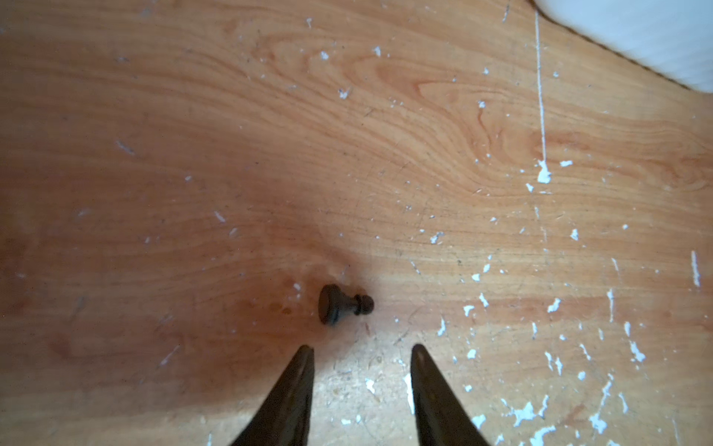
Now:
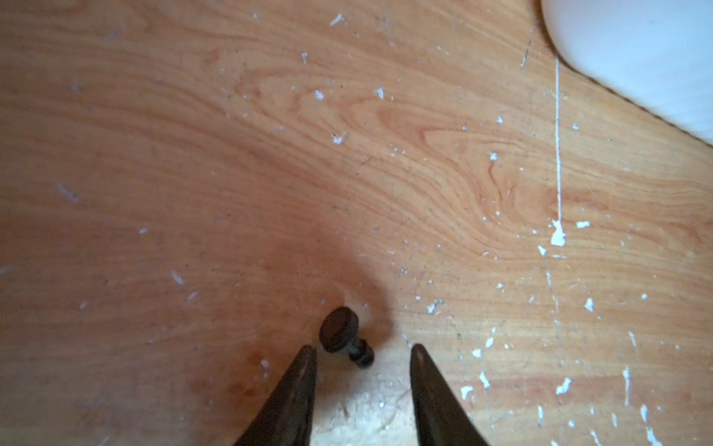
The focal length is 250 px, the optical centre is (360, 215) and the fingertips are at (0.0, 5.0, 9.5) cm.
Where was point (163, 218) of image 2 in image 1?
[203, 167]
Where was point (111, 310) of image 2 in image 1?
[170, 243]
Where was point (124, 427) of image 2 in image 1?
[190, 337]
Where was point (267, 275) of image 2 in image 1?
[293, 213]
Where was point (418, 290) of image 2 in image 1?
[422, 224]
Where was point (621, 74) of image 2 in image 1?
[595, 22]
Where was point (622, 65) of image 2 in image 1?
[593, 12]
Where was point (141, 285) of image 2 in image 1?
[191, 223]
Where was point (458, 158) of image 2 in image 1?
[450, 107]
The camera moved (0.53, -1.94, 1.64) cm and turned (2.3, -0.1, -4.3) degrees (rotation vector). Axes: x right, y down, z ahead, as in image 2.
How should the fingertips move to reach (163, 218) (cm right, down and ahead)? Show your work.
Same point in image 1: (203, 167)
Lens distortion: small
Without the rotation = (203, 167) rotated by (-2.3, 0.1, 4.3) degrees = (208, 166)
Parallax in y = 166 - 218 = -52 px
Pixels from centre = 166 - 215 = -49 px
Depth = (focal length × move down - pixels from centre × move ahead) / parallax = (250 × (-1.94) - (-49) × 1.64) / (-52) = (-485 - (-80.36)) / (-52) = -404.64 / (-52) = 7.8 cm
Right of the camera = (x - centre x) × depth / focal length = (163 - 360) × 7.8 / 250 = -6.1 cm
Down from the camera = (y - centre y) × depth / focal length = (218 - 215) × 7.8 / 250 = 0.1 cm
Offset = (right, down, depth) - fingertips = (-6.1, 0.1, 7.8) - (0.0, 5.0, 9.5) = (-6.1, -4.9, -1.7) cm
Between the fingers? no
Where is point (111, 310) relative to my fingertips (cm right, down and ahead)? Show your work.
Same point in image 1: (170, 243)
Lens distortion: small
Without the rotation = (170, 243) rotated by (-2.3, 0.1, 4.3) degrees = (168, 239)
Parallax in y = 239 - 310 = -71 px
Pixels from centre = 239 - 215 = 24 px
Depth = (focal length × move down - pixels from centre × move ahead) / parallax = (250 × (-1.94) - 24 × 1.64) / (-71) = (-485 - 39.36) / (-71) = -524.36 / (-71) = 7.4 cm
Right of the camera ≈ -7.4 cm
Down from the camera ≈ 2.6 cm
Offset = (right, down, depth) - fingertips = (-7.4, 2.6, 7.4) - (0.0, 5.0, 9.5) = (-7.4, -2.4, -2.1) cm
Between the fingers? no
